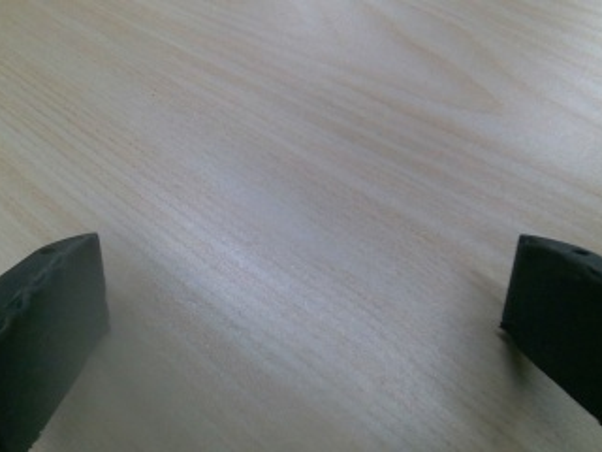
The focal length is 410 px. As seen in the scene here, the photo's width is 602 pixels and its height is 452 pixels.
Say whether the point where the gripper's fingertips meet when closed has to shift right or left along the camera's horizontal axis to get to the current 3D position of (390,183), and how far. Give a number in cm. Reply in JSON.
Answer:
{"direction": "right", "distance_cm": 2.6}

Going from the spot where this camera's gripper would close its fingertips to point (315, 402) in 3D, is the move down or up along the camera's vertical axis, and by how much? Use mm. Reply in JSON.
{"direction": "down", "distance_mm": 33}

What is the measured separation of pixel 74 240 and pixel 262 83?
0.274ft

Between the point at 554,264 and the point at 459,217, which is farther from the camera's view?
the point at 459,217

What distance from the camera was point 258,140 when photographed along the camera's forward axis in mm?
124

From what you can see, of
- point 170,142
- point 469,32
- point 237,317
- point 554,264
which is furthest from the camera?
point 469,32

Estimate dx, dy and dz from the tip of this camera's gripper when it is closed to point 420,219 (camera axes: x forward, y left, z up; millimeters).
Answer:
(3, -33, 8)

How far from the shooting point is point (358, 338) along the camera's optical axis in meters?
0.10

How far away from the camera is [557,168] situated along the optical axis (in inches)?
5.03

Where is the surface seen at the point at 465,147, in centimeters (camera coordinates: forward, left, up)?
(12.9, -5.0, 2.4)

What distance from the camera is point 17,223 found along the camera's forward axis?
0.341ft

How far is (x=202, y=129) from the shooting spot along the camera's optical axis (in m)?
0.12

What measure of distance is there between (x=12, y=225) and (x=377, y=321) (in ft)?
0.32

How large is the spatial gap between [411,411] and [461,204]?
5.8cm

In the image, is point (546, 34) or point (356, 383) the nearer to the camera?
point (356, 383)

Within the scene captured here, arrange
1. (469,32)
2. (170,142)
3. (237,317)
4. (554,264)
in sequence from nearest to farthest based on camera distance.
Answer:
(554,264) → (237,317) → (170,142) → (469,32)

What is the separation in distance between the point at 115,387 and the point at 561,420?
95 millimetres

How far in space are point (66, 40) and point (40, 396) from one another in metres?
0.13

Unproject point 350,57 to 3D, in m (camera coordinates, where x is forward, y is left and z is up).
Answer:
(0.143, -0.017, 0.058)

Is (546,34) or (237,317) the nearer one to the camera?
(237,317)

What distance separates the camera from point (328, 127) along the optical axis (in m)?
0.13

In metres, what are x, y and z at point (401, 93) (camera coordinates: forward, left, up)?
(0.137, -0.033, 0.044)

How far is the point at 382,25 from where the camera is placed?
0.15 metres

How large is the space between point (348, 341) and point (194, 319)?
0.122 ft

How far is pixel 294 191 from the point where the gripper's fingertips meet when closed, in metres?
0.02

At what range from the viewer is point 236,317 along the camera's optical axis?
0.10 m

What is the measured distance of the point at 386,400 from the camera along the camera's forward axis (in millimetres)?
93
